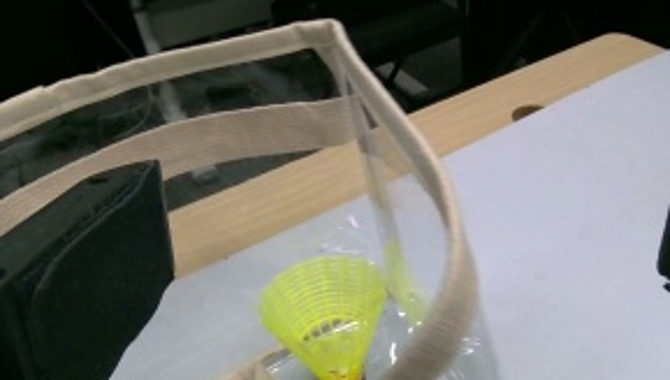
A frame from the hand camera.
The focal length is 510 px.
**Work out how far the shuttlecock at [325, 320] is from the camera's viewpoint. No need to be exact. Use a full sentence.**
The camera sees the shuttlecock at [325, 320] at a depth of 270 mm.

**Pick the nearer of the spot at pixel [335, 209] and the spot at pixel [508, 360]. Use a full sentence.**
In the comparison between the spot at pixel [335, 209] and the spot at pixel [508, 360], the closer to the camera is the spot at pixel [508, 360].

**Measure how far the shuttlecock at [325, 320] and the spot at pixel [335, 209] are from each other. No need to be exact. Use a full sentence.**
The shuttlecock at [325, 320] and the spot at pixel [335, 209] sit about 145 mm from each other.

